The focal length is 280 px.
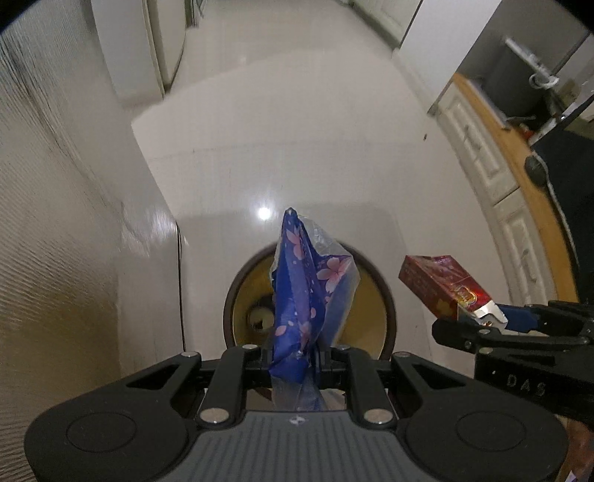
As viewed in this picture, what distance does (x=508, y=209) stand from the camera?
691 millimetres

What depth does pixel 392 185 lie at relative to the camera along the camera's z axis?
78.5 cm

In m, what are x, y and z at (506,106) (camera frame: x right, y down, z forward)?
(0.745, -0.583, 0.632)

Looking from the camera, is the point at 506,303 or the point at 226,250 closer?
the point at 226,250

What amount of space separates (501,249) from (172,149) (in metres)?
1.117

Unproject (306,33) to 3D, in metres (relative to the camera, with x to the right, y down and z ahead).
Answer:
(0.051, -1.226, 1.041)

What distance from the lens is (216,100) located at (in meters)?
0.799

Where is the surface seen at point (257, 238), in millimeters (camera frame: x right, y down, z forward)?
(-96, -80, 672)

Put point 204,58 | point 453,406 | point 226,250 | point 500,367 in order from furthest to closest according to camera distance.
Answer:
point 204,58 > point 226,250 > point 500,367 > point 453,406

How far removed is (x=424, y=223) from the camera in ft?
2.498

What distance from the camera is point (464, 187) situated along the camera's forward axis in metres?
0.843

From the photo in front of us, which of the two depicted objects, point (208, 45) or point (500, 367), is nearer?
point (500, 367)

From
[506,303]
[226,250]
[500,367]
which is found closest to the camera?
[500,367]

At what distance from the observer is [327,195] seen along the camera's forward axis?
0.738 meters

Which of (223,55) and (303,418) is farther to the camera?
(223,55)

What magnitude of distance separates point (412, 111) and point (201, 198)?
89.5 cm

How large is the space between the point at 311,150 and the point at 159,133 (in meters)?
0.492

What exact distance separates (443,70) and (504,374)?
1192mm

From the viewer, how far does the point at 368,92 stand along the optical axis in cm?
92.4

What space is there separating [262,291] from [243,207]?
281 mm

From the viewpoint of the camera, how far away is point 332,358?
0.346 feet

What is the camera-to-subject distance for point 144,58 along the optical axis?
581mm

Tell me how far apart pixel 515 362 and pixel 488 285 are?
0.843m
